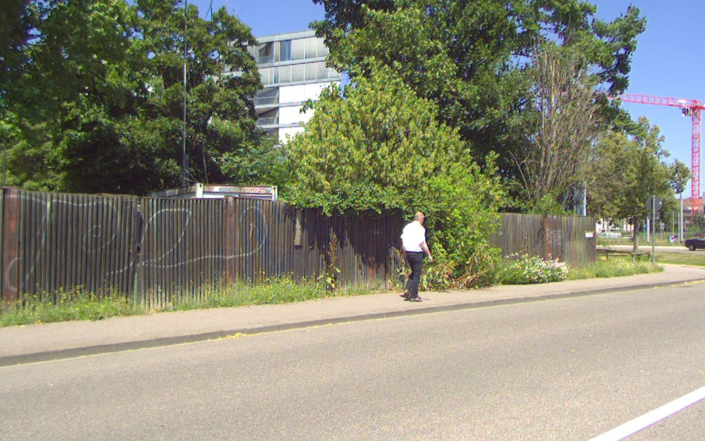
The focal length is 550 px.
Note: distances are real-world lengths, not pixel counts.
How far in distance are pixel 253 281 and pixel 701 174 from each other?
1207 inches

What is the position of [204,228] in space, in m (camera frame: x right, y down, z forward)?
(-2.90, 0.16, 10.49)

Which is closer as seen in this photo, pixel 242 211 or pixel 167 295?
pixel 167 295

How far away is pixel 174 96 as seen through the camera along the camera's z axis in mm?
27614

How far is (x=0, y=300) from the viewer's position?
805 centimetres

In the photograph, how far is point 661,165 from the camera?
3648 centimetres

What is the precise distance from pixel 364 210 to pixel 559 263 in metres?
7.75

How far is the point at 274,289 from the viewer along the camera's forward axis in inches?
431

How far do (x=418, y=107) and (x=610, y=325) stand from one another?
34.4 ft

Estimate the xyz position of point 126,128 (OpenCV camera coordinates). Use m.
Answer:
(-11.07, -4.31, 25.87)

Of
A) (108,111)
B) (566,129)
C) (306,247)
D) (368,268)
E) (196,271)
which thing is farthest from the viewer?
(108,111)

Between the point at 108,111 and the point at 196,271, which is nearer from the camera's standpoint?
the point at 196,271

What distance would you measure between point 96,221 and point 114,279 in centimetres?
105

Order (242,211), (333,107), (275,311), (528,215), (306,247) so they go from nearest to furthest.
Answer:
(275,311)
(242,211)
(306,247)
(333,107)
(528,215)

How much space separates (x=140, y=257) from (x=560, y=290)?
10.4 metres

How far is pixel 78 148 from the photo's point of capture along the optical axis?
28.7m

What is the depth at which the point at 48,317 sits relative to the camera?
27.1 ft

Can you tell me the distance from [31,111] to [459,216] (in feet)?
38.0

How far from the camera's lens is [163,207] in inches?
389

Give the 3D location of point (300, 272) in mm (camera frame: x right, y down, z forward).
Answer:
(-1161, 1099, 11887)

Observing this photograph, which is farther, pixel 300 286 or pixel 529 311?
pixel 300 286

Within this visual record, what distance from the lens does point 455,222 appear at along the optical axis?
15.8 meters

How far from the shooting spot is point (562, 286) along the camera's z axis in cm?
1463
